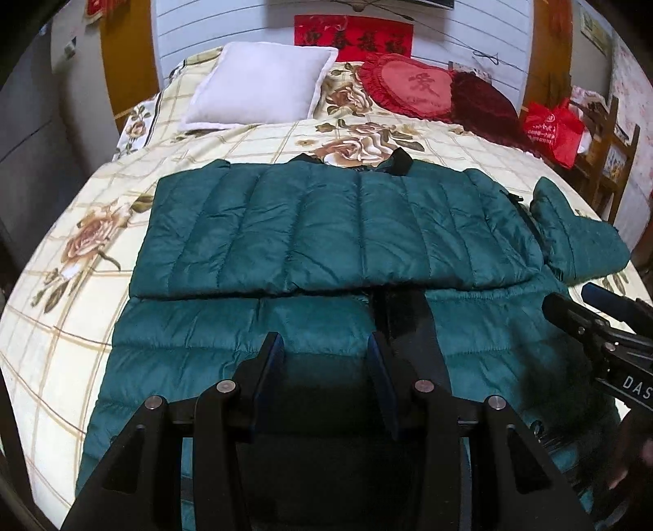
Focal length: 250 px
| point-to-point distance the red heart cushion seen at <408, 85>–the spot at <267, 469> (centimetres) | 108.9 |
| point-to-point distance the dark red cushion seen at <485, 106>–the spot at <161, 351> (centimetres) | 125.2 |
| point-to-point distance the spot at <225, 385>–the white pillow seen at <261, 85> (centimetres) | 74.2 |
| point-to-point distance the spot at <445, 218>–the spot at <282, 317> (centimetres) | 16.8 |
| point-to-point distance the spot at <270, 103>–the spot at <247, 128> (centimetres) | 11.2 |
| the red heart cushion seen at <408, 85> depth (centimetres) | 72.5 |
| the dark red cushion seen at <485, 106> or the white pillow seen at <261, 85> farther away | dark red cushion |
